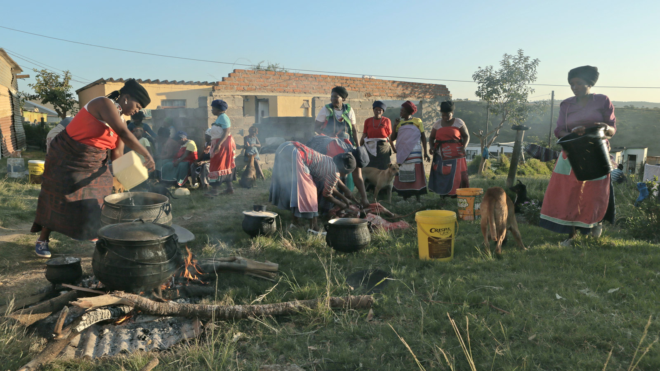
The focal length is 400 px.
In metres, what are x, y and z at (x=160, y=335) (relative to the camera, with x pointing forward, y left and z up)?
(2.88, 1.23, -1.09)

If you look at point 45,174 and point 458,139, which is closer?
point 45,174

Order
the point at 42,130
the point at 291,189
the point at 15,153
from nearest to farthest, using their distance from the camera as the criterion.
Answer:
the point at 291,189 → the point at 15,153 → the point at 42,130

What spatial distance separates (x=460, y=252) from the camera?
469 cm

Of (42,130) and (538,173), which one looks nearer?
(538,173)

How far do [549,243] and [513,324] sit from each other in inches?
94.1

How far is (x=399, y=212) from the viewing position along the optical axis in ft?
22.8

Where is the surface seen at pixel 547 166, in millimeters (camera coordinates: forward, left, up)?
(18422, -10144, 875)

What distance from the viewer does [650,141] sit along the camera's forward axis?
53812 millimetres

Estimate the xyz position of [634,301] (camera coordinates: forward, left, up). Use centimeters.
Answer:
(320, -246, -94)

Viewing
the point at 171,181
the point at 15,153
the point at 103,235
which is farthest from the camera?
the point at 15,153

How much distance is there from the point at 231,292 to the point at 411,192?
17.0 feet

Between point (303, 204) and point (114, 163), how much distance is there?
2371 millimetres

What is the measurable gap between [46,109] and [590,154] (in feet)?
131

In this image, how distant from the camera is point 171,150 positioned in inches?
367

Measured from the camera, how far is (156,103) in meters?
24.9

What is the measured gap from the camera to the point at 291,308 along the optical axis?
10.5 feet

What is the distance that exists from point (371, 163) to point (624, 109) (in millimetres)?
75541

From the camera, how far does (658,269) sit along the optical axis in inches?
154

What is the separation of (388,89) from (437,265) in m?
11.2

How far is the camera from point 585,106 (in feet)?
15.2

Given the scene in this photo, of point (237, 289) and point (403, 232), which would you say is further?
point (403, 232)

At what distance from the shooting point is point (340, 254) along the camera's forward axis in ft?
15.3
